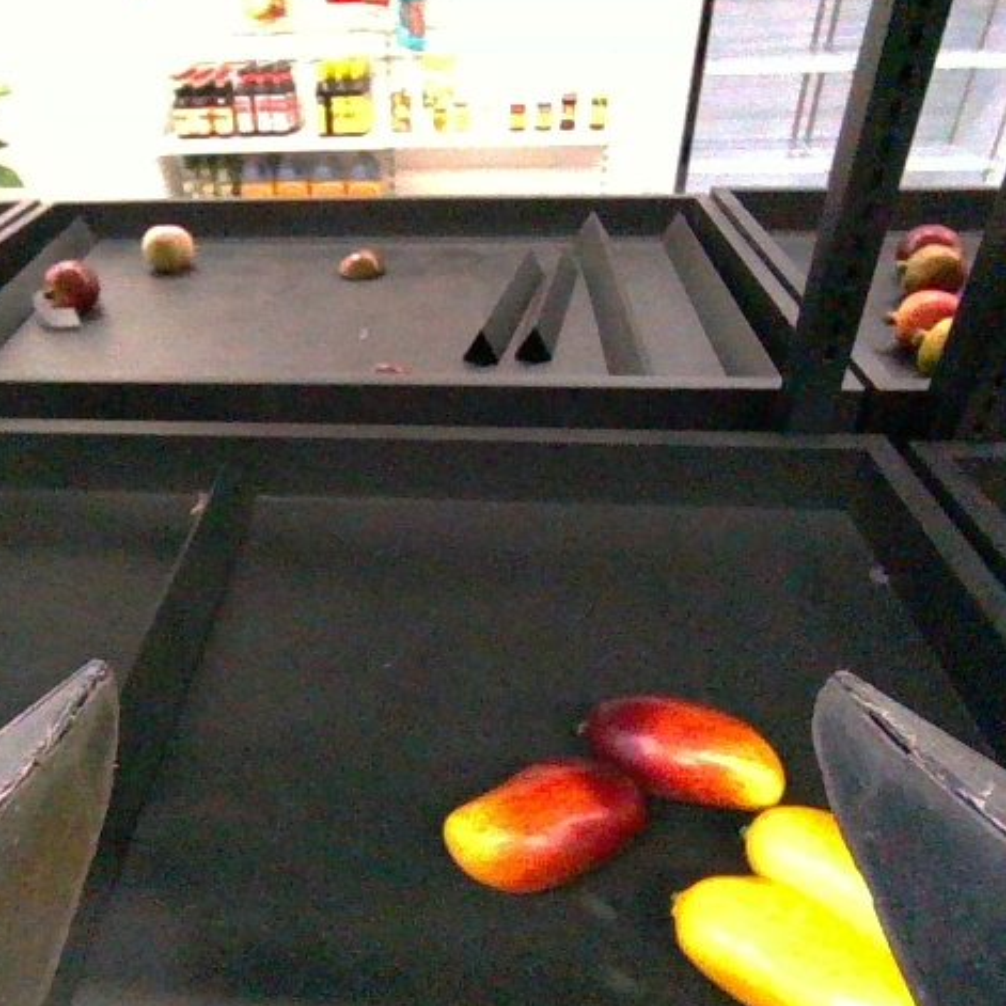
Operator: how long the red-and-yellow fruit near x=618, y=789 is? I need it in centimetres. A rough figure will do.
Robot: 11
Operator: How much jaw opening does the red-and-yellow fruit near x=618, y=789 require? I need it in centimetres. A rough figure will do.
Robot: 7
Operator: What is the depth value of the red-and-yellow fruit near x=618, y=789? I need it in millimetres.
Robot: 509
